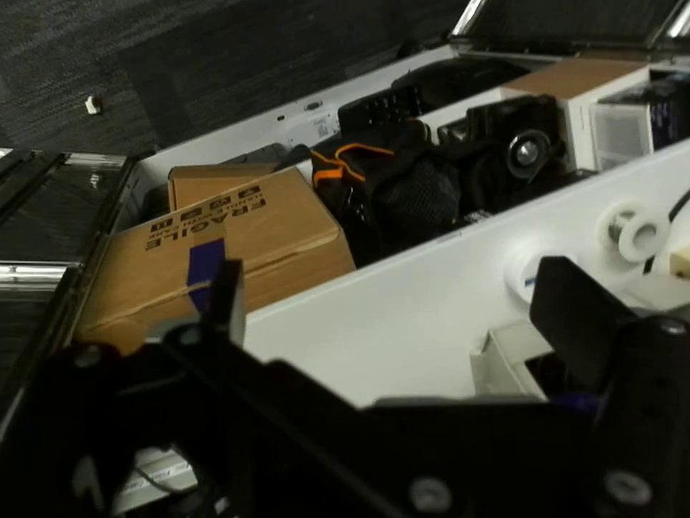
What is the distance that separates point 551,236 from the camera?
55.1 cm

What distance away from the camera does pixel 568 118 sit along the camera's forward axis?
2.601ft

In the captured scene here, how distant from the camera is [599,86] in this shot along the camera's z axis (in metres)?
0.78

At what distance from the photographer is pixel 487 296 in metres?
0.56

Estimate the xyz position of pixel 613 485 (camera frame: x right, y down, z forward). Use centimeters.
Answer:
(3.6, 3.1, 7.3)

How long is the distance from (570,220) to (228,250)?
40.1 centimetres

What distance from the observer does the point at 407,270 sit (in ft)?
1.74

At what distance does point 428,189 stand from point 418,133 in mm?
177

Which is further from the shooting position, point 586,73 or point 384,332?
point 586,73

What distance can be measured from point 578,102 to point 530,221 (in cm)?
34.2

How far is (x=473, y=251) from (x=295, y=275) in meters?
0.21

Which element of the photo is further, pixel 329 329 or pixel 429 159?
pixel 429 159

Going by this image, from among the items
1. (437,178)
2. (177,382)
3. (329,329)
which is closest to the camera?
(177,382)

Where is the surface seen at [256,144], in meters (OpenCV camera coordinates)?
(-0.211, -0.274, 1.240)

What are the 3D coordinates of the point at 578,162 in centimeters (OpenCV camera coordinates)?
(35.2, -14.7, 81.8)

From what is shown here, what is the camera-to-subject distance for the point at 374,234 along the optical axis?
2.353 ft

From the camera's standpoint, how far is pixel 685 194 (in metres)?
0.57

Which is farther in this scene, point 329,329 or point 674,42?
point 674,42

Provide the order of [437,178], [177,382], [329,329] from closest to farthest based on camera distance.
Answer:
[177,382], [329,329], [437,178]

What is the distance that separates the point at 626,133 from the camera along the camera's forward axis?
0.73 metres

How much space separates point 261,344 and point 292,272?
0.13 meters

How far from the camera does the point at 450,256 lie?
0.54 metres

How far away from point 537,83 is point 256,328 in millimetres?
652
